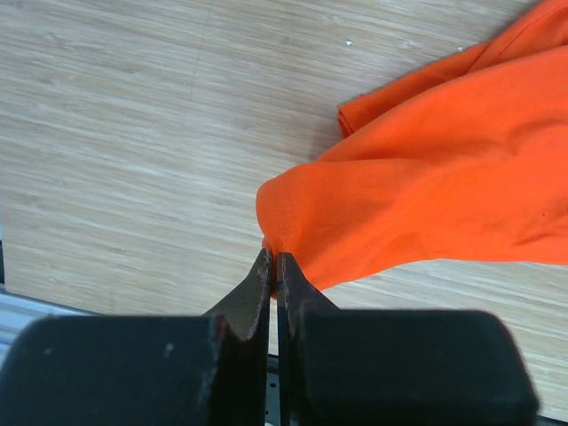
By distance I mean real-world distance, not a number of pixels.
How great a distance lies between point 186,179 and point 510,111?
261 millimetres

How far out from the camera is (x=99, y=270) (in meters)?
0.341

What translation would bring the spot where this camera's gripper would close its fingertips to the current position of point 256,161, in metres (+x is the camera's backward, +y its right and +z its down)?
(-0.143, -0.021, -0.063)

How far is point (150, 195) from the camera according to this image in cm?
31.0

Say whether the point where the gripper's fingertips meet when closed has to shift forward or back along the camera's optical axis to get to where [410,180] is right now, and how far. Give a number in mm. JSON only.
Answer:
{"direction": "forward", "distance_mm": 86}

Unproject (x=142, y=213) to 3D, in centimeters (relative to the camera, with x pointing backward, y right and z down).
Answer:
(-31.6, -13.0, -0.1)

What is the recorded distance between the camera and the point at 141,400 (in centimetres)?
2.9

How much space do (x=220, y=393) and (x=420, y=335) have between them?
2.1 centimetres

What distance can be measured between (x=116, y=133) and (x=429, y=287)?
0.309 m

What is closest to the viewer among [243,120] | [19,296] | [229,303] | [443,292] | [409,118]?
[229,303]

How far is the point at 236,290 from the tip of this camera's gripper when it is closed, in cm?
5.1

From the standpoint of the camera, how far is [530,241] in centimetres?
28.5

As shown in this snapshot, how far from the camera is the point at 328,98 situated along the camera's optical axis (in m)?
0.271

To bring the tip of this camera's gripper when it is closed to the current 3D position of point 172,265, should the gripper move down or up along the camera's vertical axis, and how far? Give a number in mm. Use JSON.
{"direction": "down", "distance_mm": 30}

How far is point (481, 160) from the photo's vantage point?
0.862 ft

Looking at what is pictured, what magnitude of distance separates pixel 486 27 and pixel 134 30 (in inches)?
10.27

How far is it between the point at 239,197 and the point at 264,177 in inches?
1.13

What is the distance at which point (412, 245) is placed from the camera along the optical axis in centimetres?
29.1

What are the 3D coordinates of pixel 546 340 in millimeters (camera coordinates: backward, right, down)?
(-330, 250, 120)

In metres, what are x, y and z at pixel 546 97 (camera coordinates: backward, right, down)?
(-0.250, 0.190, -0.086)

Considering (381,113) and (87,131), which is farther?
(87,131)

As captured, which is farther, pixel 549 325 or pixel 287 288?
pixel 549 325

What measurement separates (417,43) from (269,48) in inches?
4.31

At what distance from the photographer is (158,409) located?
2.9 centimetres

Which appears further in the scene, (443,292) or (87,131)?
(443,292)

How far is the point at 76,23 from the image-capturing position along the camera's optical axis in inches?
10.49

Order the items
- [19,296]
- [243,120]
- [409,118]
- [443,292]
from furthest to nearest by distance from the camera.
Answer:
[19,296] → [443,292] → [243,120] → [409,118]
